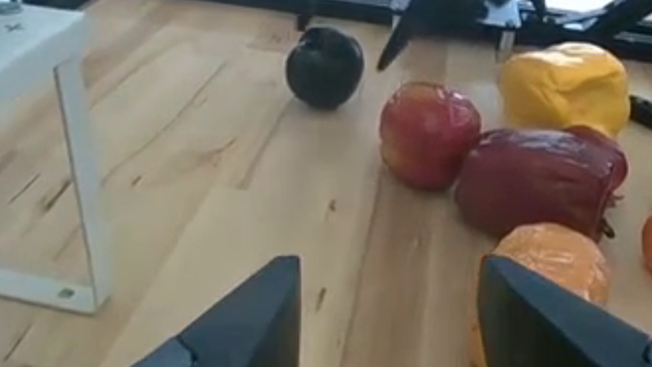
(1) Estimate how far from the lens point (232, 306) is. Answer in mm. No need to be exact.
Solution: ~84 millimeters
(2) Where along the depth axis is point (417, 151), counting from the camera in mm? No need to be exact.
Solution: ~377 millimeters
(3) What's the depth to point (286, 18) in mm? No need to be exact.
Solution: ~636 millimeters
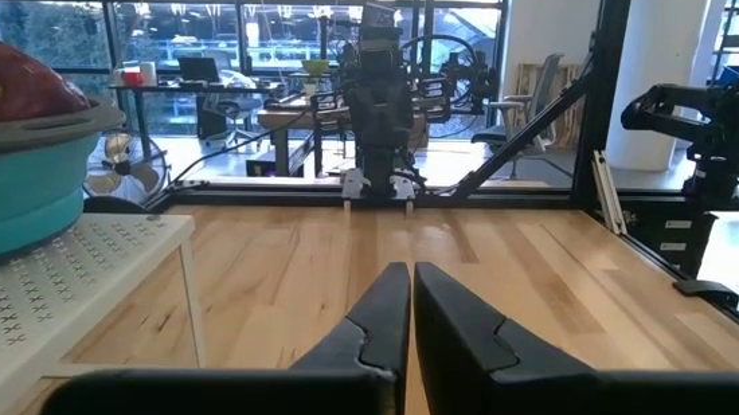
(4) Estimate how far from the lens point (247, 328) is. Answer in mm. No need to be exact.
Solution: ~421 millimeters
(5) Where along the depth axis is point (734, 50), counting from the camera in mm? No need to be exact.
Solution: ~3670 millimeters
(6) What's the depth to point (663, 93) in mm? No need to be exact.
Solution: ~765 millimeters
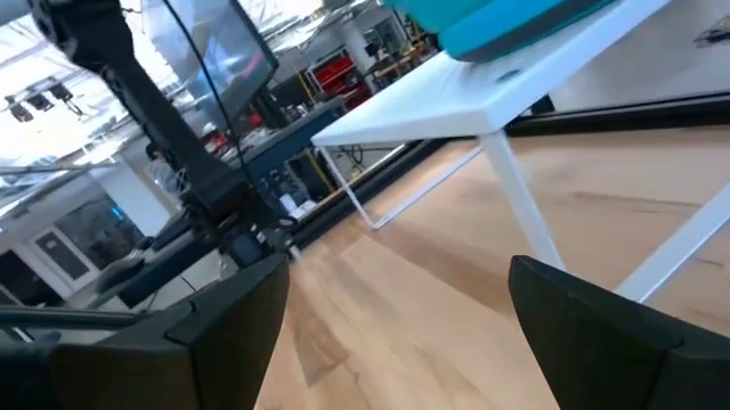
(7) Estimate how far from the lens point (347, 360) is. Answer in mm. No need to be exact.
Solution: ~280 millimeters
(8) Where along the depth axis is point (275, 327), counting from the camera in mm? No need to be exact.
Solution: ~95 millimeters
(9) What's the depth to point (395, 152) in mm? No need to be exact.
Solution: ~659 millimeters
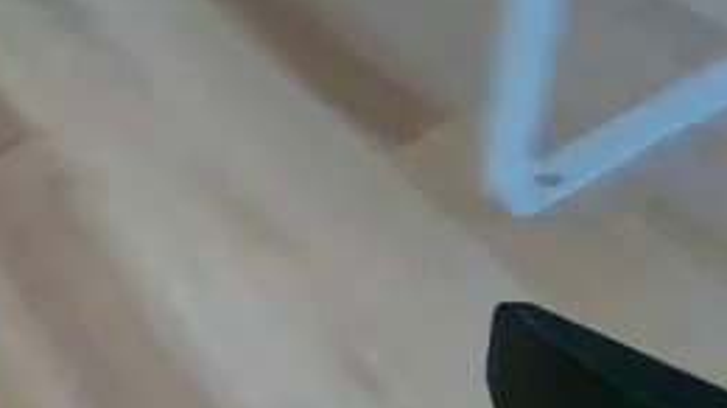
(10) Estimate how far from the lens point (401, 132) is. Answer in mm. No need to be exact.
Solution: ~322 millimeters
(11) Where along the depth axis is point (524, 163), counting from the camera in mm? No need to be exact.
Solution: ~279 millimeters
(12) What's the depth to point (297, 174) in mm? No need to be exact.
Solution: ~309 millimeters
